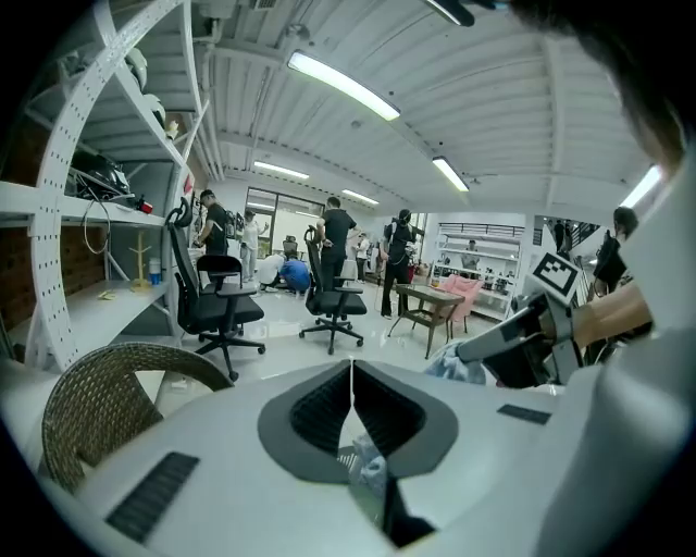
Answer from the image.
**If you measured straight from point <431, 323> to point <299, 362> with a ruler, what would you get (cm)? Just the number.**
131

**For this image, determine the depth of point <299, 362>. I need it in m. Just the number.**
1.24

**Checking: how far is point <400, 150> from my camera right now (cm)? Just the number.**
234

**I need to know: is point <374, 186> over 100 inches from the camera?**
Yes

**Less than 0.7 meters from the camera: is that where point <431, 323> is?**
No

